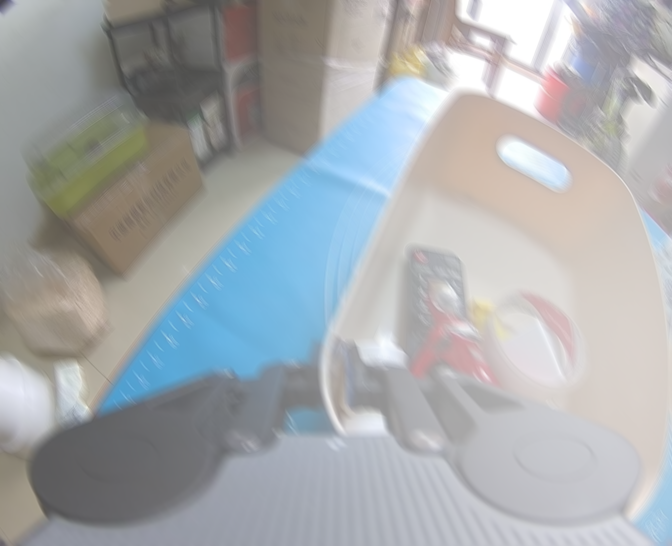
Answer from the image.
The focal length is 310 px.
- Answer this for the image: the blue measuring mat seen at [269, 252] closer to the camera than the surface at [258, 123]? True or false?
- true
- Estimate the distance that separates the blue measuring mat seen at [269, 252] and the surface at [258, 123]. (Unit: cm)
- 95.1 cm
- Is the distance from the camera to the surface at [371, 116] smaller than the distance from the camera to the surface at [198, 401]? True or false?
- false
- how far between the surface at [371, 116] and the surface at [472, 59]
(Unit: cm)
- 214.1 cm
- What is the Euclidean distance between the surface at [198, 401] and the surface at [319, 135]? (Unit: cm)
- 98.0 cm
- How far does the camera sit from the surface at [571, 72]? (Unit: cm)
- 118.8 cm
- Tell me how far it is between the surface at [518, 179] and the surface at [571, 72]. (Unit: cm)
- 190.4 cm
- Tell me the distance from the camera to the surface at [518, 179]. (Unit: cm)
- 27.2 cm
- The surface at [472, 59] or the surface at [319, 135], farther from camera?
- the surface at [472, 59]
